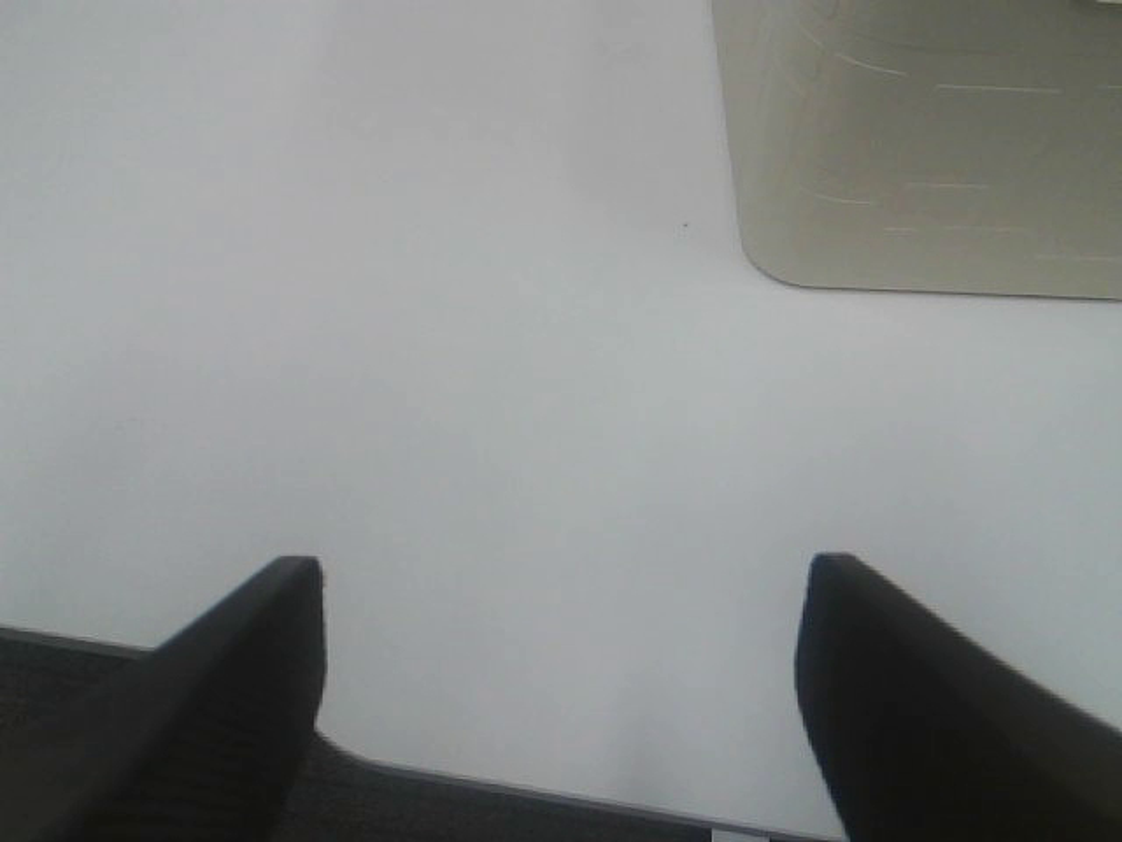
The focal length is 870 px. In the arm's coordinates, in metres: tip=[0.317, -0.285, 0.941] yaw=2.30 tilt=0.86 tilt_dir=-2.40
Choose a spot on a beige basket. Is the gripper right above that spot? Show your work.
Beige basket: pixel (921, 141)
Where the gripper would land: (551, 768)
Error right in the image: about 0.144 m
Error up in the image: about 0.220 m
Image right, in the arm's axes = (cos(yaw), sin(yaw)) = (cos(2.30), sin(2.30)) = (-0.666, 0.746)
Image up, in the arm's axes = (-sin(yaw), cos(yaw)) = (-0.746, -0.666)
Move = error right * image right + error up * image up = 0.144 * (-0.666, 0.746) + 0.220 * (-0.746, -0.666) = (-0.260, -0.039) m
Goal = tip + move = (0.317, -0.285) + (-0.260, -0.039) = (0.057, -0.324) m
Length of the move = sqrt((-0.260)^2 + (-0.039)^2) = 0.263 m
Lined up (within 0.02 m)? 0.263 >= 0.02, so no
